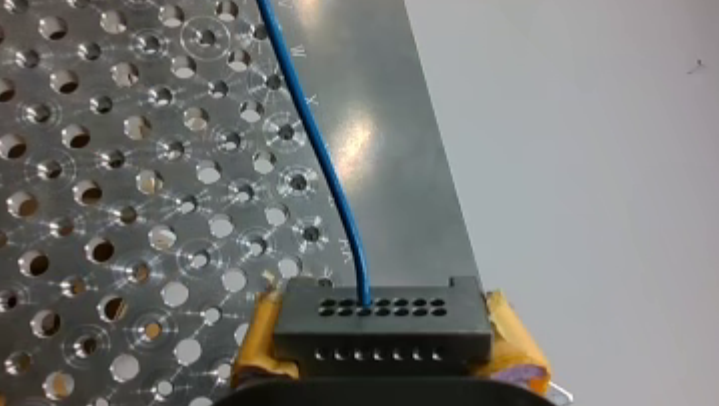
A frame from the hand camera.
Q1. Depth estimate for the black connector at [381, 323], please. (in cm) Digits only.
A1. 11.6

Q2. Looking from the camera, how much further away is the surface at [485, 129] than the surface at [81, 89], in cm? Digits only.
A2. 4.9

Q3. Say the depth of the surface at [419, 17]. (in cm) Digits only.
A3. 26.5

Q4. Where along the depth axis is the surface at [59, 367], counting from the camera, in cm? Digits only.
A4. 19.3

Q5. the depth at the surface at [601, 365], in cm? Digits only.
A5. 25.4

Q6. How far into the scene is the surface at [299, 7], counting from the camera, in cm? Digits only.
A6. 24.1

